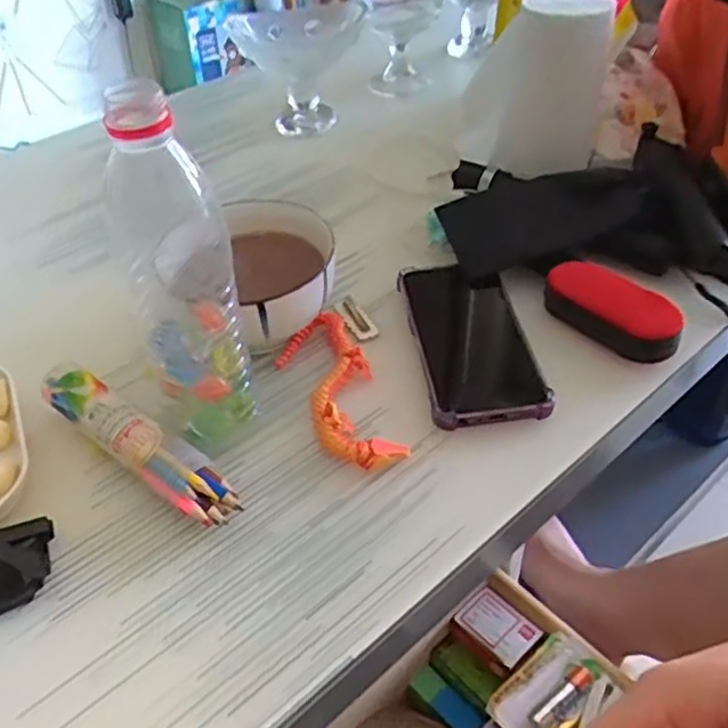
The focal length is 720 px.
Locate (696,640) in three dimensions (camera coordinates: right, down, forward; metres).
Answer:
(0.229, 0.190, 0.497)

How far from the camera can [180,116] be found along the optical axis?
2.495 feet

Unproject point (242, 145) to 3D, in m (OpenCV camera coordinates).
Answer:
(-0.128, -0.230, 0.759)

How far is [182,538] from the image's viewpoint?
1.378ft

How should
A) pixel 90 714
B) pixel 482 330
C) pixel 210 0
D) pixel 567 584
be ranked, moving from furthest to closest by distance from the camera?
pixel 210 0, pixel 482 330, pixel 567 584, pixel 90 714

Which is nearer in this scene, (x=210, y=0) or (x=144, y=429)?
(x=144, y=429)

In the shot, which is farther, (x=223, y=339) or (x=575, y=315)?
(x=575, y=315)

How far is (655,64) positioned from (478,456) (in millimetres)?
314

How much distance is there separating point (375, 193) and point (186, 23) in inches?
37.42

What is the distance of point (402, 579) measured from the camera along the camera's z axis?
39.8 centimetres

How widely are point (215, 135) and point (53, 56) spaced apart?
817 mm

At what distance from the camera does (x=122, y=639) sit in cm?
37.9

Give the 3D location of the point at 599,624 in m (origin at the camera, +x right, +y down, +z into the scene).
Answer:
(0.191, 0.211, 0.584)

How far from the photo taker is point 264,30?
28.13 inches

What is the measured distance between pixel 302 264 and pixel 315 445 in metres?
0.149

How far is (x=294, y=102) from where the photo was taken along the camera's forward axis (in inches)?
28.43

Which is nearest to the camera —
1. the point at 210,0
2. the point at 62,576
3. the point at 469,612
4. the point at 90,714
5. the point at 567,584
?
the point at 90,714

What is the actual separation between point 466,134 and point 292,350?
0.274m

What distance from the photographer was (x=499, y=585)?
20.65 inches

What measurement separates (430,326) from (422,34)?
1.730ft

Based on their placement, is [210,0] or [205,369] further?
[210,0]

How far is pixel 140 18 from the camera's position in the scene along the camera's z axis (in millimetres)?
1387

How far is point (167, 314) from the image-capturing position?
1.381ft
